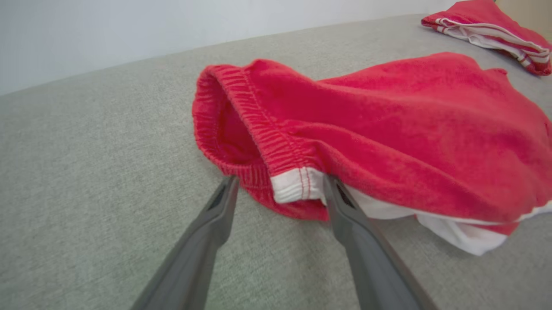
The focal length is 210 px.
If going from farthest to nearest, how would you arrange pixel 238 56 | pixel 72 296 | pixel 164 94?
1. pixel 238 56
2. pixel 164 94
3. pixel 72 296

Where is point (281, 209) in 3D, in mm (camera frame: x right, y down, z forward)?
(3, 26, 121)

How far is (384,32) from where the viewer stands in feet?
1.08

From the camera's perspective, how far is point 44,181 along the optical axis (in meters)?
0.13

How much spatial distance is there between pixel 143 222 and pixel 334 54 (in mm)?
263

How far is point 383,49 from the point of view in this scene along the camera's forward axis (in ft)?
0.91

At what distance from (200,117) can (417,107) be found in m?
0.12

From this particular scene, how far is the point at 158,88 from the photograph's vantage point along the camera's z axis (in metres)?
0.20

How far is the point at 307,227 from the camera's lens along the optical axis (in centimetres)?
11.9

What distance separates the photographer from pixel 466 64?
176 millimetres

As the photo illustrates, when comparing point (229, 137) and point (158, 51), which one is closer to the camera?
point (229, 137)

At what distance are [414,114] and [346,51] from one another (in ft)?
0.65

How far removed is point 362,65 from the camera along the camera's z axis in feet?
0.79

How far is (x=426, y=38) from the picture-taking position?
1.050ft

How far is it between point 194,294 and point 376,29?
1.383 ft

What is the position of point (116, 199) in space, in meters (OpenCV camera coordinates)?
(-0.096, 0.021, 0.123)

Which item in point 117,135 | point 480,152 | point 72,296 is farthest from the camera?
point 117,135

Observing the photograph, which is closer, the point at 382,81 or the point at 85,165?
the point at 85,165

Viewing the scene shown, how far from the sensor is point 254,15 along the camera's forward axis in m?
0.48

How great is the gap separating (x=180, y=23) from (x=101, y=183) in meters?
0.42

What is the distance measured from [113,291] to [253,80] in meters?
0.13

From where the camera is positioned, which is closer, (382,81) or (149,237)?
(149,237)

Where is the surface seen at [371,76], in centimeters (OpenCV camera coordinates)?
(8.1, -7.6, 17.8)
